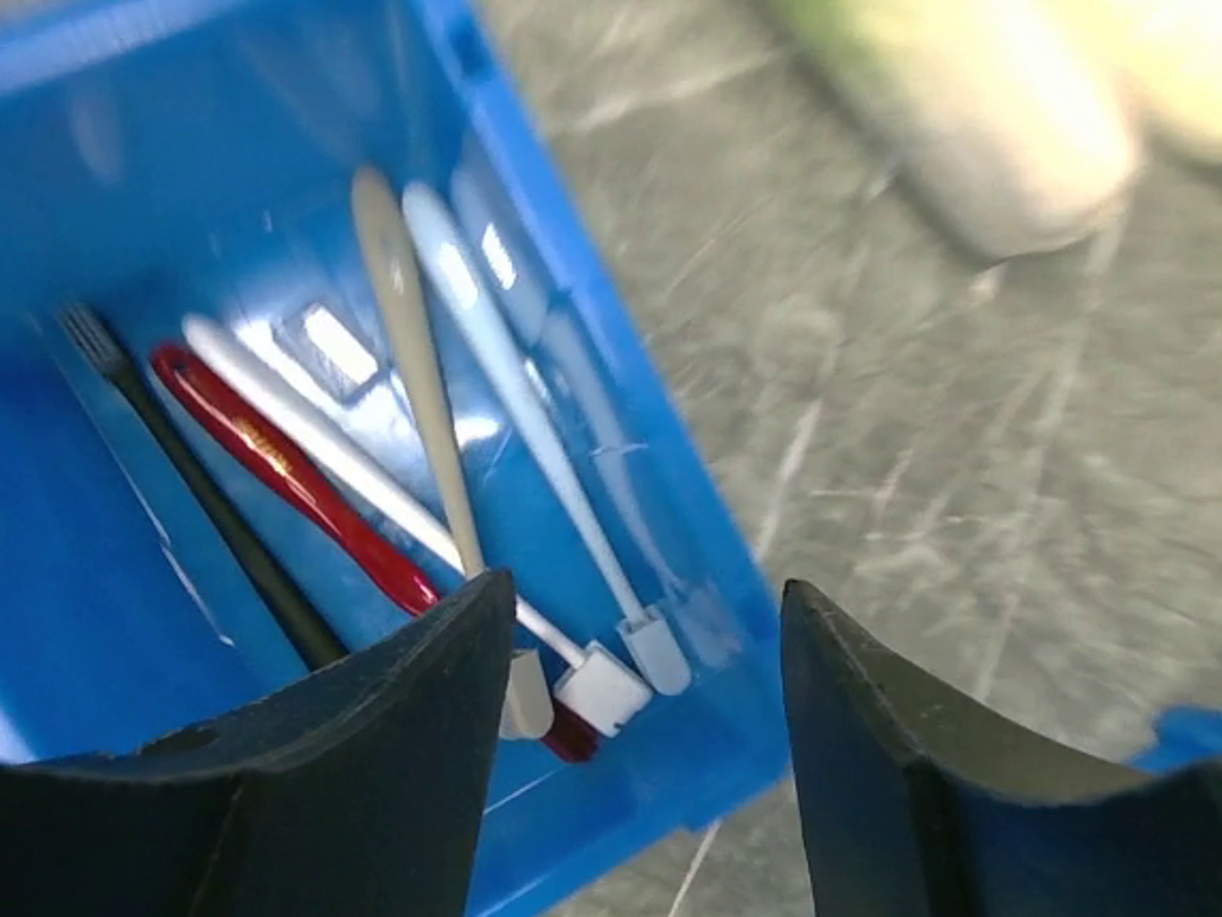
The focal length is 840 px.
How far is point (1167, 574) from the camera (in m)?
0.350
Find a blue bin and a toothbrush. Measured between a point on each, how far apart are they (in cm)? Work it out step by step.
Blue bin: at (193, 122), depth ≈ 18.8 cm
Toothbrush: at (448, 261), depth ≈ 26.4 cm
Offset in the image plane ≈ 3.9 cm
Depth offset = 26.4 − 18.8 = 7.6 cm
Straight-line distance = √(offset in the image plane² + depth offset²) = √(3.9² + 7.6²) = 8.5 cm
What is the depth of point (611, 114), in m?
0.288
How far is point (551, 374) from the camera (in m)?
0.258
